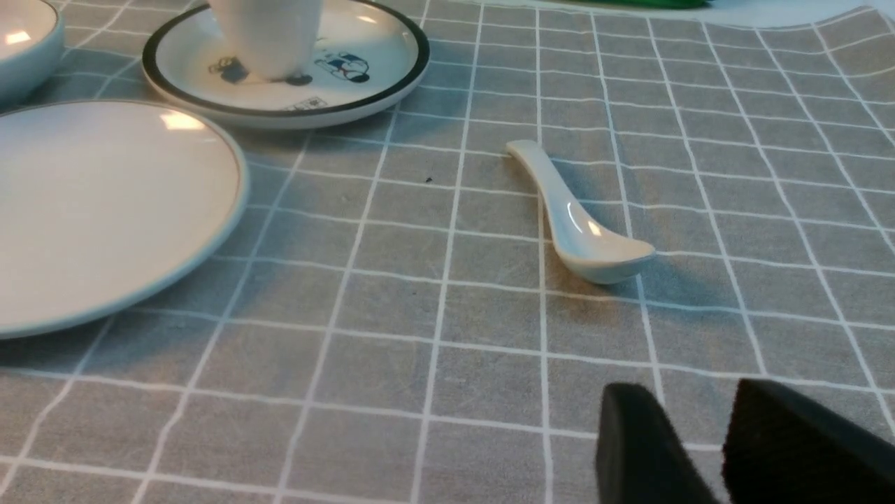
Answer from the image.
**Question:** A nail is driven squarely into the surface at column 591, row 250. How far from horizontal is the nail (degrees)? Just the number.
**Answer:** 71

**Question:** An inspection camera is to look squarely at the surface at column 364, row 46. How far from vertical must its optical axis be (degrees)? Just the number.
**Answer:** 12

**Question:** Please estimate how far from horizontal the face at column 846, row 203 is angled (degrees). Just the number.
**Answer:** 0

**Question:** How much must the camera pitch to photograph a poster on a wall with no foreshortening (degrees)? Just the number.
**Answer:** 43

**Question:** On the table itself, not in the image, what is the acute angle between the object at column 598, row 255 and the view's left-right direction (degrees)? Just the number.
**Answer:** 69

